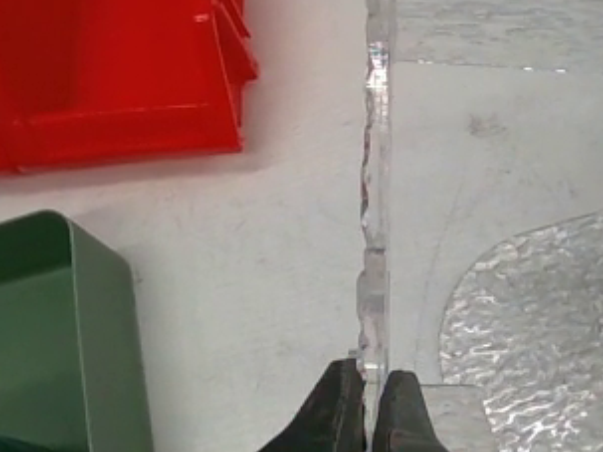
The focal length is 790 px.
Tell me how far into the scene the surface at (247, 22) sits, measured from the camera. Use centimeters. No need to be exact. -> 45 cm from the camera.
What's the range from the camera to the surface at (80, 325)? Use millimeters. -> It's 345 mm away.
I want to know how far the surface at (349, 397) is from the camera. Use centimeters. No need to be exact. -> The camera is 12 cm from the surface at (349, 397).
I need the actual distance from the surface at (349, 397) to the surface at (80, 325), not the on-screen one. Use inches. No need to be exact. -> Roughly 10 in in a straight line.
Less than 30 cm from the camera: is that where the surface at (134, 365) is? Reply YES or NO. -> NO
